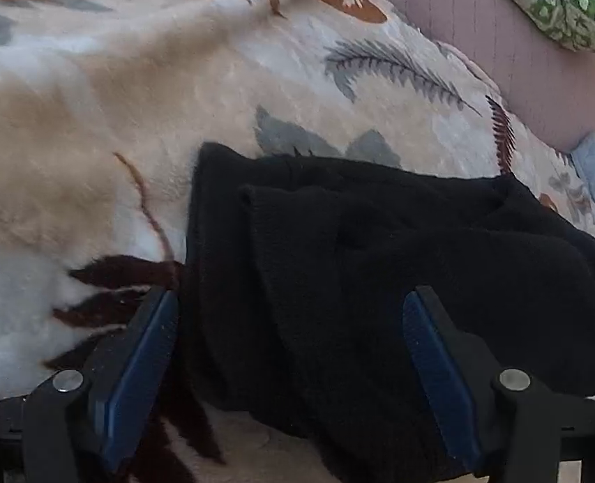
Operator: Which lies at the greater depth: the spot at pixel (490, 156) or the spot at pixel (441, 358)?
Robot: The spot at pixel (490, 156)
Operator: Which lies at the greater depth: the spot at pixel (453, 338) or the spot at pixel (119, 310)?
Robot: The spot at pixel (119, 310)
Operator: Which lies at the greater depth: the spot at pixel (253, 380) or the spot at pixel (382, 228)?
Robot: The spot at pixel (382, 228)
Operator: How far is the spot at pixel (118, 297) from where the picture was taken, in cm?
Robot: Approx. 12 cm
Operator: Quick check: how far is the spot at pixel (453, 338) from the spot at pixel (253, 380), in cm?
Robot: Approx. 6 cm
Operator: Find the real distance, not the image one, between the spot at pixel (382, 228) and the spot at pixel (441, 358). Answer in cm.
Robot: Approx. 9 cm
Operator: The spot at pixel (119, 310) is how far from the spot at pixel (490, 156), in cm?
Robot: Approx. 39 cm
